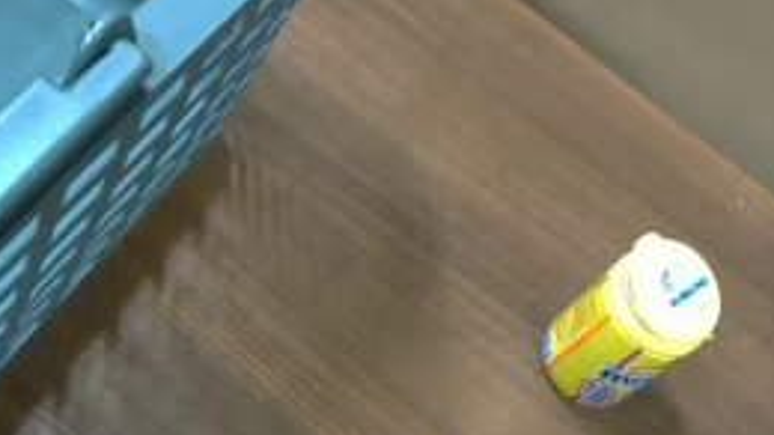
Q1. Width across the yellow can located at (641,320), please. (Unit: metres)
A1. 0.051 metres

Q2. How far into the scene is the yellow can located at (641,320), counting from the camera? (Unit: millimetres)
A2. 467 millimetres

